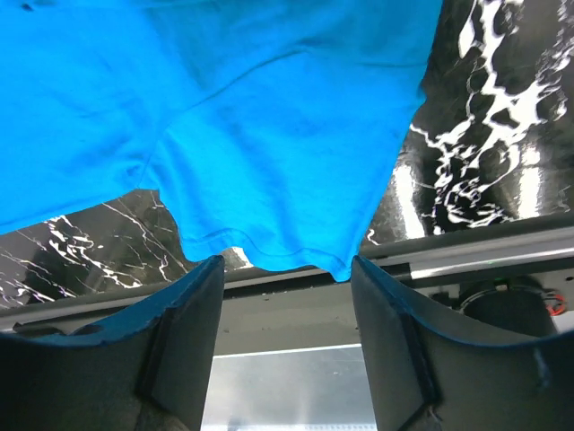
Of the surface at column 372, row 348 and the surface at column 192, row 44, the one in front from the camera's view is the surface at column 372, row 348.
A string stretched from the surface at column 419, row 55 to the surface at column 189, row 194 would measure 162mm.
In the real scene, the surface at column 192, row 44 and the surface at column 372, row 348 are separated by 161mm, point to point.
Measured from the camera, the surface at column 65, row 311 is 426mm away.
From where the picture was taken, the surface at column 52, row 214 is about 281mm away.
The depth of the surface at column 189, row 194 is 240mm.
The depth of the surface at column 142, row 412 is 70mm.
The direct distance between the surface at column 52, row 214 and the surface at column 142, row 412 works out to 270mm.
